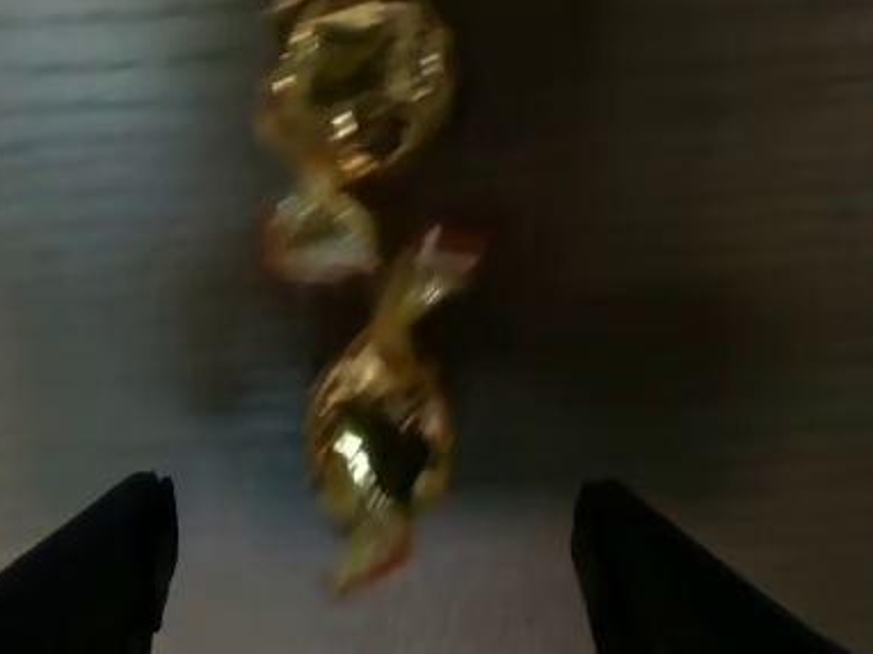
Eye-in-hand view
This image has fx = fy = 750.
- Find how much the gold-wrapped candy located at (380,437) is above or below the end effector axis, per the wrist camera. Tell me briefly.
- Offset is 0.5 centimeters up.
